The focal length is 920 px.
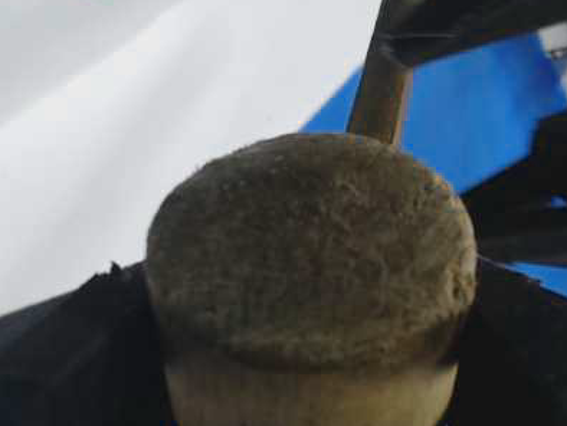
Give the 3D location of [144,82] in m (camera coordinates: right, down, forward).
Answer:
(-0.057, -0.054, 0.380)

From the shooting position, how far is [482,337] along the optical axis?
4.65 inches

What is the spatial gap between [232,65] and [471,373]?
0.319 metres

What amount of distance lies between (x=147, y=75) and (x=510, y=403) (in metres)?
0.298

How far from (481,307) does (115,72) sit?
0.890ft

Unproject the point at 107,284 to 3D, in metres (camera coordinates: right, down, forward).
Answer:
(-0.026, 0.010, 0.133)

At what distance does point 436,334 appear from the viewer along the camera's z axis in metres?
0.107

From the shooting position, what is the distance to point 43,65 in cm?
33.8

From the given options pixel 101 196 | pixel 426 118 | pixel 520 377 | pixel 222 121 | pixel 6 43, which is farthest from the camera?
pixel 426 118

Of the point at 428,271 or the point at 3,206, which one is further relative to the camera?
the point at 3,206

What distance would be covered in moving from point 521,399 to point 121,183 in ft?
0.911

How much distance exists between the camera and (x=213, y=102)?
0.415 m

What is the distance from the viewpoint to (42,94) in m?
0.336

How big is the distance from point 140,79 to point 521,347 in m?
0.295

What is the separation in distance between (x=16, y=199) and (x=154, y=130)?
0.078 m

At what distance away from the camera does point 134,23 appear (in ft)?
1.243

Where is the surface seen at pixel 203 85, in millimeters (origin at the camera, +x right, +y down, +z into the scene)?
(-36, -57, 411)

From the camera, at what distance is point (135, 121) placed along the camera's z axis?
0.373m

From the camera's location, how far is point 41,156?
1.089 ft

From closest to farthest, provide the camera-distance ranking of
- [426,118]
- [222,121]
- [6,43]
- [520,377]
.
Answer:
[520,377] < [6,43] < [222,121] < [426,118]

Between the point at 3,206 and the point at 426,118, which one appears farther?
the point at 426,118

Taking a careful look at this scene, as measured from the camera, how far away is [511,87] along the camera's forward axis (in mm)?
698
